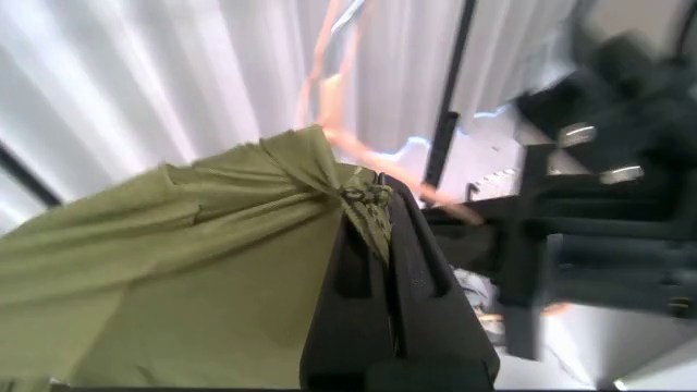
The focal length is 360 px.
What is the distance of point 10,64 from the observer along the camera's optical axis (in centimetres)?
88.4

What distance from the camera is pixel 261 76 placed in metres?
1.17

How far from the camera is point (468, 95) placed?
1.60 meters

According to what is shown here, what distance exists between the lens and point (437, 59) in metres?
1.39

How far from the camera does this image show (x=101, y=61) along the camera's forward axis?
37.36 inches

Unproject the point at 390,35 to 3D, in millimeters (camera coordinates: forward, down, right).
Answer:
(1237, -574, 144)

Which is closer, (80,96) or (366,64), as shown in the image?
(80,96)

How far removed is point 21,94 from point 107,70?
23.0 cm

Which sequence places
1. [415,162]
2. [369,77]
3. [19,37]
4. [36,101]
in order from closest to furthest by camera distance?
1. [19,37]
2. [36,101]
3. [369,77]
4. [415,162]

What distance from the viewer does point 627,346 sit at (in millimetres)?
1153

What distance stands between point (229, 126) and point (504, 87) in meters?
1.30

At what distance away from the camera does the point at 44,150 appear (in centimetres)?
104.7

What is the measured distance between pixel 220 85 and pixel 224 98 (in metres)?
0.05

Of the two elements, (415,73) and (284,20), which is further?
(415,73)

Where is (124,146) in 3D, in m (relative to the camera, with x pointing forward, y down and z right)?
(1.159, -0.171, -0.753)

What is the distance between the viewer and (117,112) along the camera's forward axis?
1.07m

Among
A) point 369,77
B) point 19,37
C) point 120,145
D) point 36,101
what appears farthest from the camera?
point 369,77

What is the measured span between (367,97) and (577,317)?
1.10 metres

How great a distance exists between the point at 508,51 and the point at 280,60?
1013 mm

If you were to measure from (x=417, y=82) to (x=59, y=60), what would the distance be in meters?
1.20

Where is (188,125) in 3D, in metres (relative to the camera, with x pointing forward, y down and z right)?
(1.176, -0.242, -0.542)

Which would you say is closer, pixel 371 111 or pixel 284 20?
pixel 284 20

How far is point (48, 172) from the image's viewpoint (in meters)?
1.10
